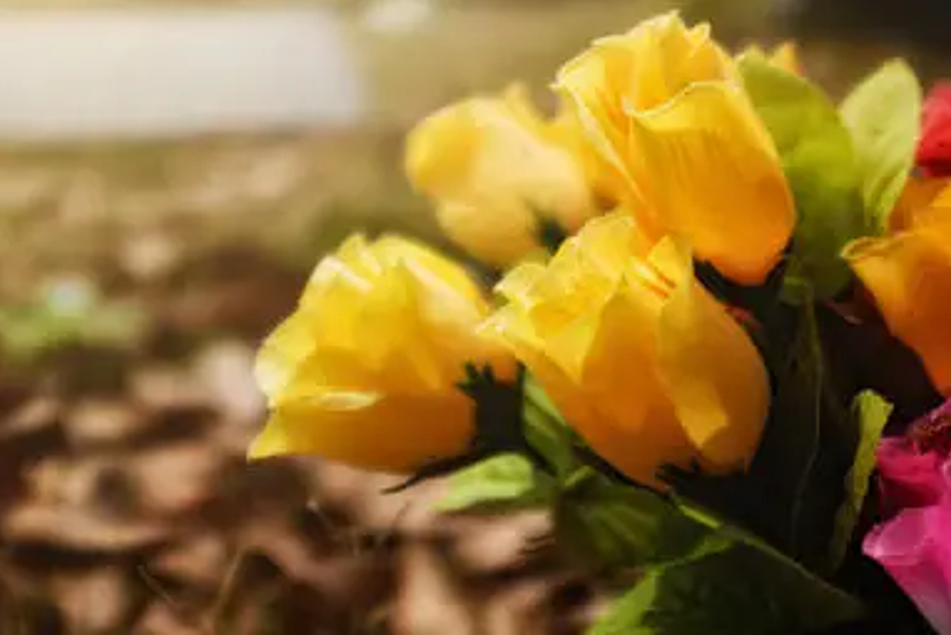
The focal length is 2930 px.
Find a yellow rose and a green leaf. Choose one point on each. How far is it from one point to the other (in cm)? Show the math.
Yellow rose: pixel (636, 352), depth ≈ 66.6 cm
Green leaf: pixel (810, 170), depth ≈ 71.1 cm
Difference in the image plane ≈ 5.9 cm
Depth difference = 71.1 − 66.6 = 4.5 cm
Straight-line distance = √(difference in the image plane² + depth difference²) = √(5.9² + 4.5²) = 7.4 cm
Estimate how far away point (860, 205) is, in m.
0.713
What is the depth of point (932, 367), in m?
0.689
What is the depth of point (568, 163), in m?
0.765
